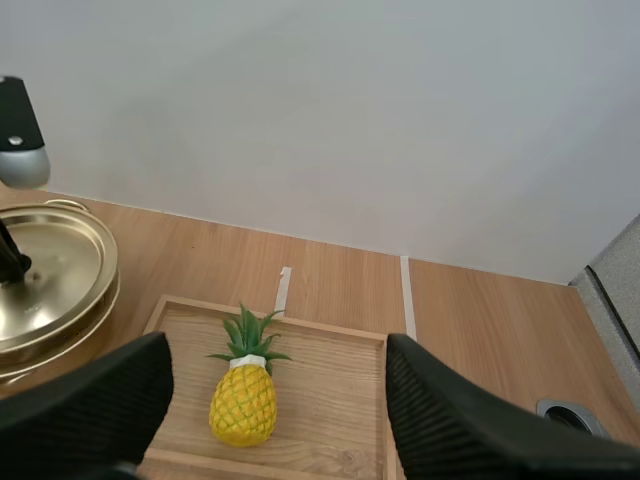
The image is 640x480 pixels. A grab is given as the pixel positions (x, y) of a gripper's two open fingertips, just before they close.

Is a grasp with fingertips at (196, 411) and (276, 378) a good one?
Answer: Yes

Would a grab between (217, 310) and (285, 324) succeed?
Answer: No

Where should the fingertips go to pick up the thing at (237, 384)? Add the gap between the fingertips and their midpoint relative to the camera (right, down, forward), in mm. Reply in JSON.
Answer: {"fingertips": [[207, 355], [286, 400]], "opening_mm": 87, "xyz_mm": [-72, 126, 365]}

